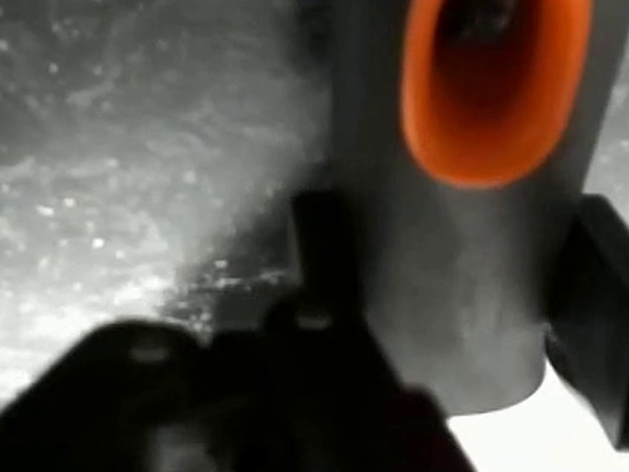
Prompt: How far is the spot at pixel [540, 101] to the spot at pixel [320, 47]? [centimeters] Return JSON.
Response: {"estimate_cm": 4.2}

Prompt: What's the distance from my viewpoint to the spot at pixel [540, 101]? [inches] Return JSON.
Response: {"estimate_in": 5.1}

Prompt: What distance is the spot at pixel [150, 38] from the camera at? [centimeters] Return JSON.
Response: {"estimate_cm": 15.8}

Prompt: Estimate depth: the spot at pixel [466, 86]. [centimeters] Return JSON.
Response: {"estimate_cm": 13.5}

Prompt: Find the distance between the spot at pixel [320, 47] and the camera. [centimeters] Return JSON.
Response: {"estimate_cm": 16.0}

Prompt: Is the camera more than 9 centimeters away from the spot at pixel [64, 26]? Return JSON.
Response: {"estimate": true}

